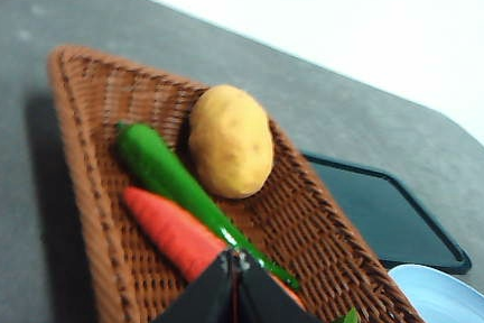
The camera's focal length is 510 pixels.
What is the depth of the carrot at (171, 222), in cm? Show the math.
Real size ≈ 2.7 cm
Edge pixels: (152, 241), (184, 210)
Size in the image = sqrt((184 - 152)^2 + (241 - 210)^2) = 45 px
Distance from the camera = focal length * real size / size in the image = 510 * 2.7 / 45 = 30.6 cm
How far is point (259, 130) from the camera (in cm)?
38.3
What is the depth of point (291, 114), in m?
0.662
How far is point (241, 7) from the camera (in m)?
0.813
